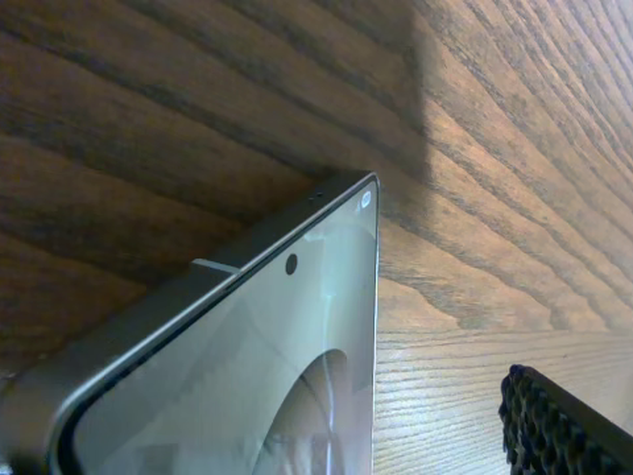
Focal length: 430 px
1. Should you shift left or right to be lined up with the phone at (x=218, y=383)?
left
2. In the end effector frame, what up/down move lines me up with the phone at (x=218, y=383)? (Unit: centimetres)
1.6 cm up
